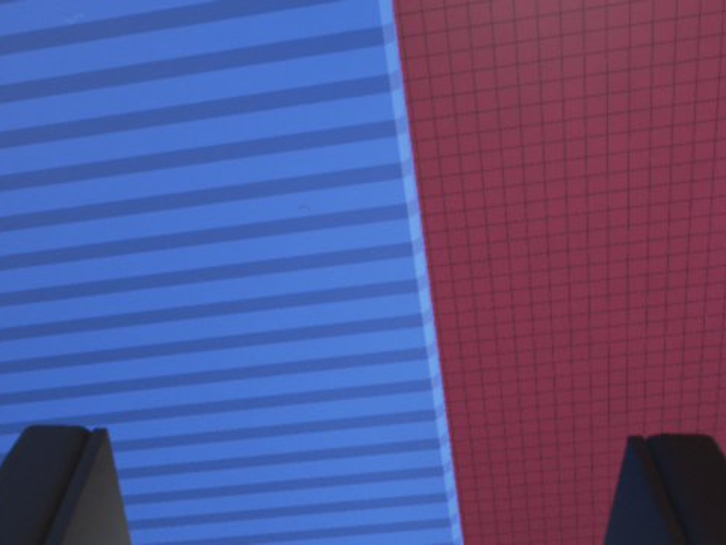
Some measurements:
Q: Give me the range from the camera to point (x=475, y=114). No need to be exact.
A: Around 1139 mm.
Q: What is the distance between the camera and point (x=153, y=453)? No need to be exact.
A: About 211 mm from the camera.
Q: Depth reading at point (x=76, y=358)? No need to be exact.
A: 197 mm, roughly.
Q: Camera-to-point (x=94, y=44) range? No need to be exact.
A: Maybe 159 mm.
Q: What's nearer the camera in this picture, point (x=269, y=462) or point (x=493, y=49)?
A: It looks like point (x=269, y=462) is nearer.
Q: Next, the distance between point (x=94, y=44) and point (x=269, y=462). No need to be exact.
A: About 111 mm, straight-line.
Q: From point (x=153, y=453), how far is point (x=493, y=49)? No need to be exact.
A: It comes to 974 mm.
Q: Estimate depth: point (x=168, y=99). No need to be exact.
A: Somewhere near 164 mm.
